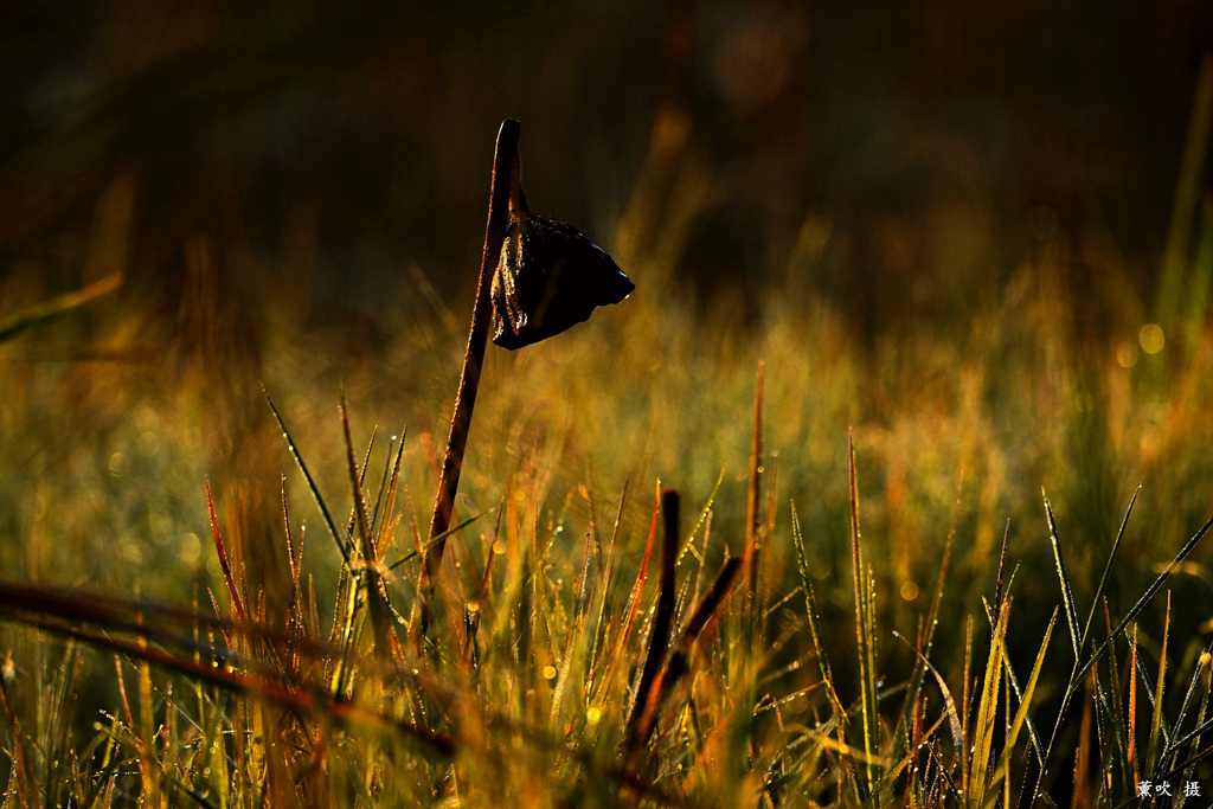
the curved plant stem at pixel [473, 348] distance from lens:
87.8 centimetres.
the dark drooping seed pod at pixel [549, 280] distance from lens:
83.1 centimetres.
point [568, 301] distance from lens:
83.3 centimetres.
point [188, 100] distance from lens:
79.0 centimetres.
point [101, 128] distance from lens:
81.7 centimetres.
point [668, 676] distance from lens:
89.9 centimetres.
